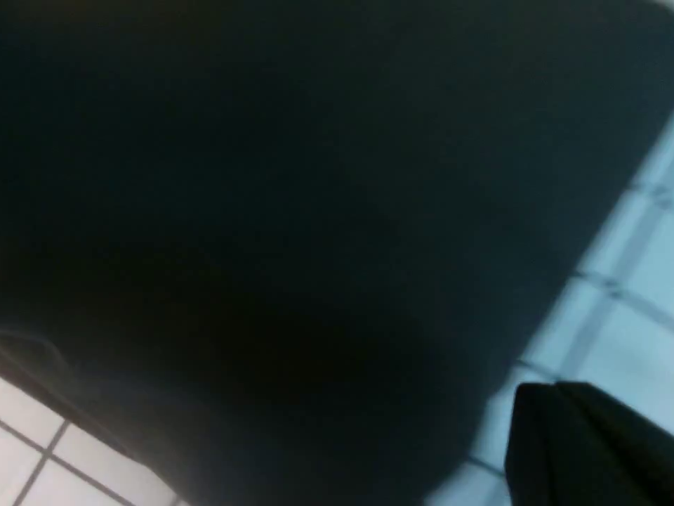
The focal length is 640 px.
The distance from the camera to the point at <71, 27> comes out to 23.3 cm.
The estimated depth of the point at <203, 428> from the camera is 22.5 cm.
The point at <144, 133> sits 23.2 cm from the camera.
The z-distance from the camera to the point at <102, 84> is 23.3 cm.
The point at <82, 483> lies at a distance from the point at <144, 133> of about 12.9 cm.
